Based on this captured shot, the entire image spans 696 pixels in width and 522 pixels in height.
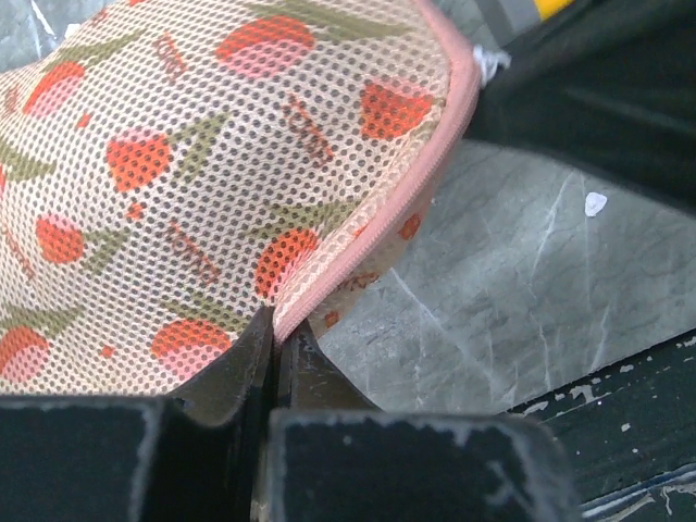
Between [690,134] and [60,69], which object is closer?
[690,134]

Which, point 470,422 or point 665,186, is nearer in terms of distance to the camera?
point 470,422

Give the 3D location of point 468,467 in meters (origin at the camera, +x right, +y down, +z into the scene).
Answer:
(0.008, 0.014, 0.032)

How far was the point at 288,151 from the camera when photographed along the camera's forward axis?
0.138 m

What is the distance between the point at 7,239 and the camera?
16.0 cm

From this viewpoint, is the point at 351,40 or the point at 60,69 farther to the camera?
the point at 60,69

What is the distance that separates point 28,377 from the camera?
0.168 meters

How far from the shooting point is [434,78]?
0.131m

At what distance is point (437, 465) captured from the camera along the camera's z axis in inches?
1.27

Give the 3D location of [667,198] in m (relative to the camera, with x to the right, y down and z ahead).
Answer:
(0.079, -0.016, 0.124)

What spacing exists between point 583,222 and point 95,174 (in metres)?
0.197

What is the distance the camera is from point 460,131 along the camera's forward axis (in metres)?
0.131

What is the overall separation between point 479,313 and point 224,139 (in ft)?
0.472

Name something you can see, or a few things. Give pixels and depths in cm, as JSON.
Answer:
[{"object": "laundry bag", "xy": [116, 185], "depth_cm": 14.2}]

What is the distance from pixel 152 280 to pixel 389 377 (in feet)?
0.420

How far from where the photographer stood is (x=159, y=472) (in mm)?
33

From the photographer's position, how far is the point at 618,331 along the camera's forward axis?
0.736ft

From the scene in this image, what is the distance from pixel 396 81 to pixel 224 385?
0.311 feet
